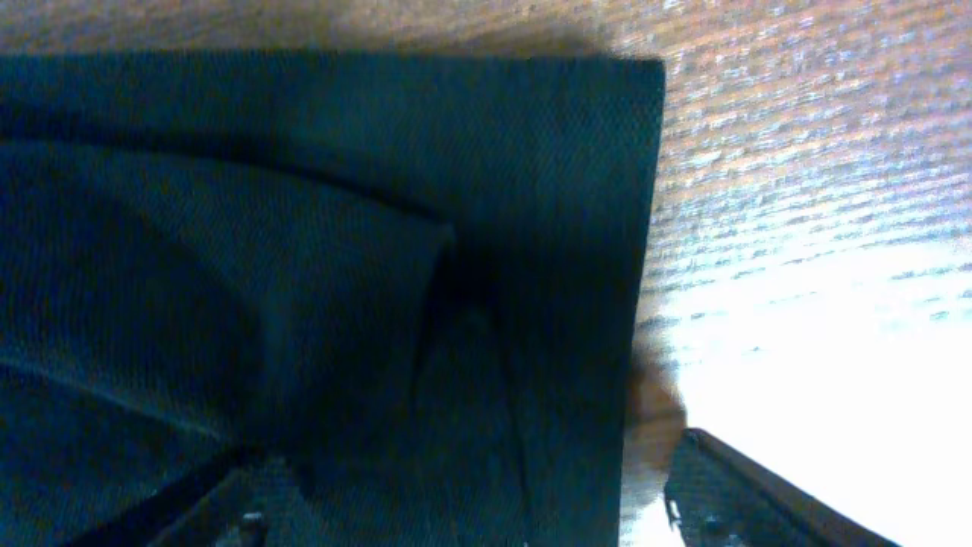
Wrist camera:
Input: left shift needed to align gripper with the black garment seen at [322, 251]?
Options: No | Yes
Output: Yes
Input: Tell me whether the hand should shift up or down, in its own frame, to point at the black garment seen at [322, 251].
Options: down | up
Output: up
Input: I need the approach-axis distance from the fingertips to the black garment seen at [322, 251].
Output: 1.2 cm
